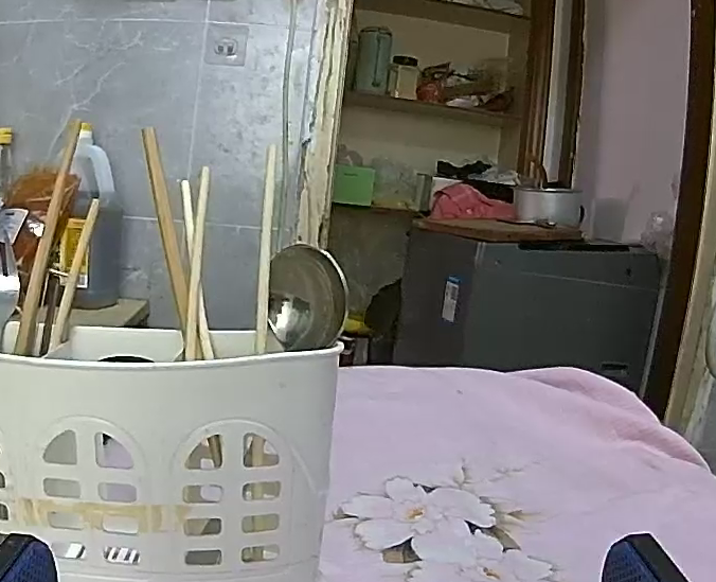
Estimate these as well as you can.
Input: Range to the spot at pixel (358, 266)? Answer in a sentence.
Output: In camera coordinates, the spot at pixel (358, 266) has a depth of 229.3 cm.
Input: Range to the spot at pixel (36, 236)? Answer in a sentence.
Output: In camera coordinates, the spot at pixel (36, 236) has a depth of 76.9 cm.
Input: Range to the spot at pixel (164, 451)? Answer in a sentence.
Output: In camera coordinates, the spot at pixel (164, 451) has a depth of 22.1 cm.
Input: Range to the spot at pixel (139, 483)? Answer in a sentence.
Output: In camera coordinates, the spot at pixel (139, 483) has a depth of 22.0 cm.
